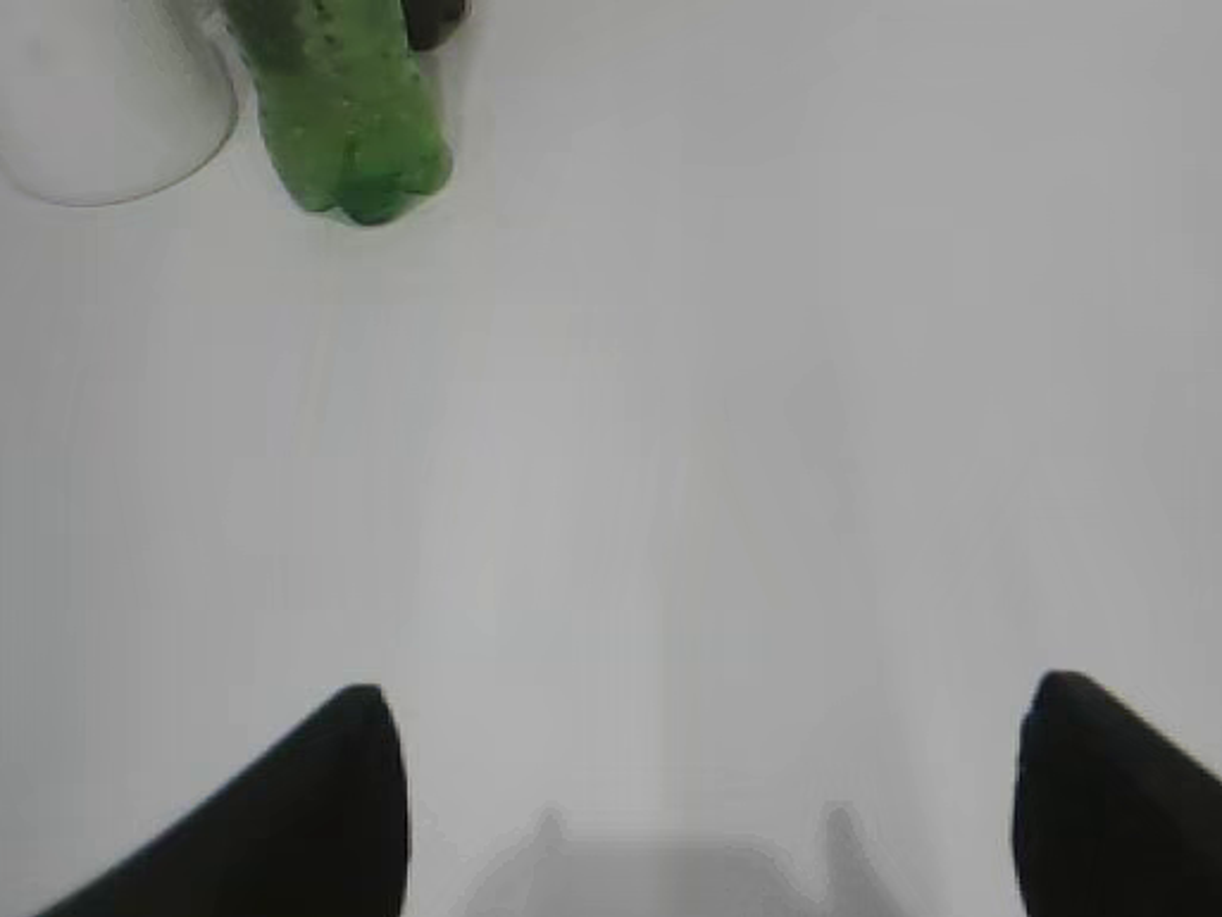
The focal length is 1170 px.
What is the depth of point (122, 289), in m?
0.384
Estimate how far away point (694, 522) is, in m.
0.326
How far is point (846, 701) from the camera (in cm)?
29.3
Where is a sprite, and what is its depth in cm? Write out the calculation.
Location: (339, 108)
Endpoints: (261, 125), (422, 73)
Span in pixels = √((422 − 261)² + (125 − 73)²) = 169 px
Real span ≈ 5.4 cm
Depth = focal length × real span ÷ span in pixels = 1170 × 5.4 ÷ 169 = 37.4 cm
